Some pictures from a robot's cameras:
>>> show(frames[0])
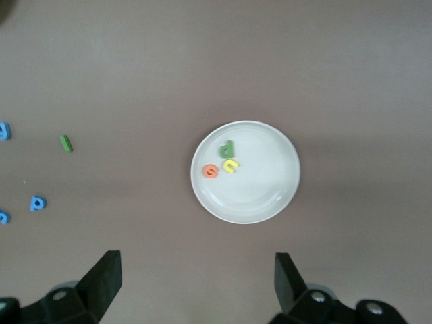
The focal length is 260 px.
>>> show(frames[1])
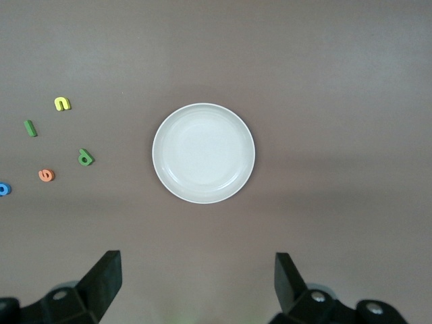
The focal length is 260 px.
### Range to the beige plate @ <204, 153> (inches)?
roughly 20.6 inches

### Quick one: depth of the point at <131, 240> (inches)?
roughly 22.6 inches

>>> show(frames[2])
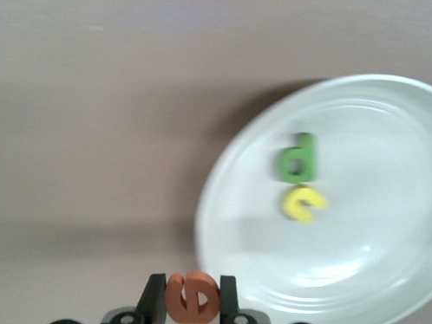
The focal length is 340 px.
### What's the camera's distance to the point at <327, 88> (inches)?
roughly 7.5 inches

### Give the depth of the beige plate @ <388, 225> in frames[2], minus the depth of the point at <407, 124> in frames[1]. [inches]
-10.6 inches

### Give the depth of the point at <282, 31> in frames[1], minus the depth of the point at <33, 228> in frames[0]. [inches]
-3.2 inches

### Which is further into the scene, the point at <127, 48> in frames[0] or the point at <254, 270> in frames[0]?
the point at <254, 270> in frames[0]

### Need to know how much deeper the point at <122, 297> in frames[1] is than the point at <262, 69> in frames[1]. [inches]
roughly 4.7 inches

